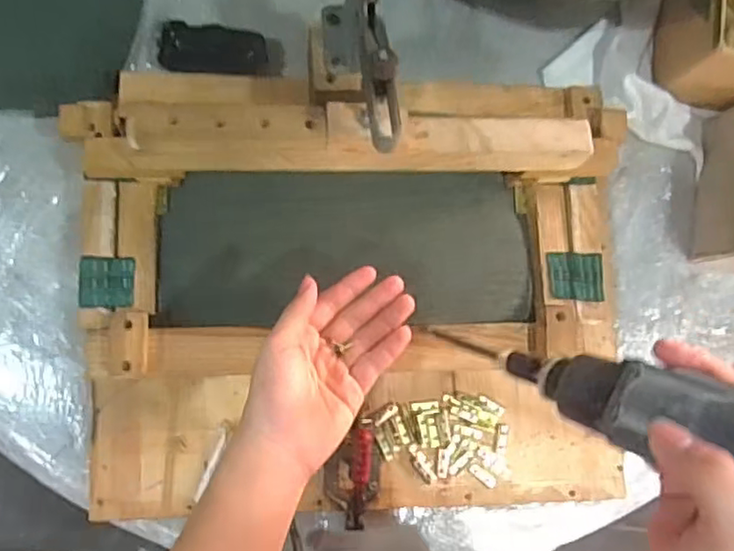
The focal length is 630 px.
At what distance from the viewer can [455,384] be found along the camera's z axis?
25.82 inches

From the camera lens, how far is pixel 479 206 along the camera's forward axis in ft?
2.086

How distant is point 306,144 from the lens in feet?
1.743

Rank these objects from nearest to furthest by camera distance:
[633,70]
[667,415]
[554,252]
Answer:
[667,415] → [554,252] → [633,70]

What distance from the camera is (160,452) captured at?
0.591 meters

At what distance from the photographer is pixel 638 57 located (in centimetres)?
73.7

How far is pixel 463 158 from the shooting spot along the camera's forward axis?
22.35 inches

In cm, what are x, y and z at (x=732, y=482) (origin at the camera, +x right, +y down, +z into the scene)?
(16.0, 9.2, 29.4)

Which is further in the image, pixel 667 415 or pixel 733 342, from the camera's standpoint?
pixel 733 342

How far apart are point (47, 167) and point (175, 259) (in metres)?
0.183

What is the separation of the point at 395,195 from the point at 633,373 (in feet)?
1.013

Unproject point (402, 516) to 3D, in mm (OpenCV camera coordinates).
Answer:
(34, 251, 650)

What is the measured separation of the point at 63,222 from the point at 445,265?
39.1 cm

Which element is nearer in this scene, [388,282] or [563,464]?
[388,282]

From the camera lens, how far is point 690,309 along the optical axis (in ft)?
2.382

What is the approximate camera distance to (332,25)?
0.577 metres

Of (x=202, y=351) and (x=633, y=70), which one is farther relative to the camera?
(x=633, y=70)

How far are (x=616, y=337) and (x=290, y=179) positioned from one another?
1.306 feet

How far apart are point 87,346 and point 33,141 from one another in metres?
0.233

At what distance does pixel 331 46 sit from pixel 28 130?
1.070 ft

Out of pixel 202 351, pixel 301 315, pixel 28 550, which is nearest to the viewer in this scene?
pixel 301 315

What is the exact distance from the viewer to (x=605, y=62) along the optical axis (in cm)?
73.6

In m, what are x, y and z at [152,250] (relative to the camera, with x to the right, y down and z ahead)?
(-0.204, -0.023, 0.574)
